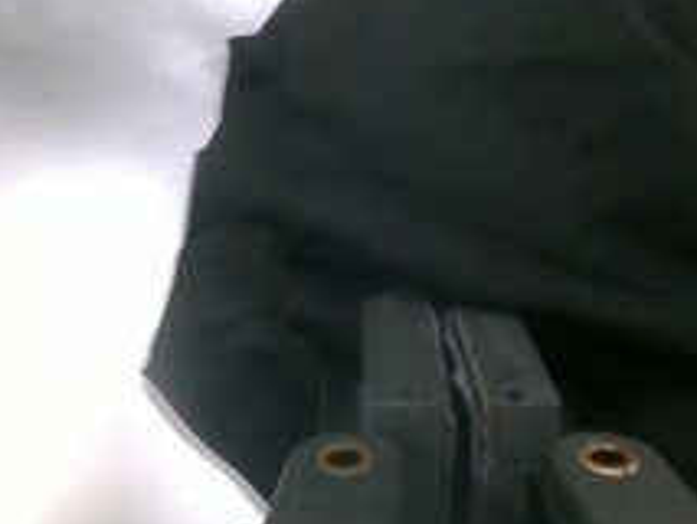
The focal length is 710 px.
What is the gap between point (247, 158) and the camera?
12.8cm

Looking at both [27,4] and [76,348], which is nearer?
[76,348]

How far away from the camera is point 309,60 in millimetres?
132

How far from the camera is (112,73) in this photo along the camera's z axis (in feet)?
0.534

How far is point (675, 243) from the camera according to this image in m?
0.099

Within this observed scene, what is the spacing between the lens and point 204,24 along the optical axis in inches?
6.65

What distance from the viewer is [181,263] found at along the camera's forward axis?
12.3 centimetres

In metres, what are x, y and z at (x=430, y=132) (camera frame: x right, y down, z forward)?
(0.013, -0.020, 0.112)

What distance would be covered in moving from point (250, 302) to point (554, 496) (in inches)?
2.30

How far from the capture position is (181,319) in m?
0.112

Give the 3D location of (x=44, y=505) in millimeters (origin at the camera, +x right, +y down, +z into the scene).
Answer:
(-48, 39, 112)

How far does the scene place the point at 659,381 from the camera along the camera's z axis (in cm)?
9.6

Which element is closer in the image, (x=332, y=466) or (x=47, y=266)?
(x=332, y=466)

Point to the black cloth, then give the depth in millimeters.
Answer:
(593, 155), 106 millimeters

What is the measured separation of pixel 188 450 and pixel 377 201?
1.90 inches

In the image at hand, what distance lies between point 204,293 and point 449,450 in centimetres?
5.3

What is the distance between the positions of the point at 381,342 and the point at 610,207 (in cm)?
4.1

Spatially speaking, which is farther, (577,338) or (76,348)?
(76,348)
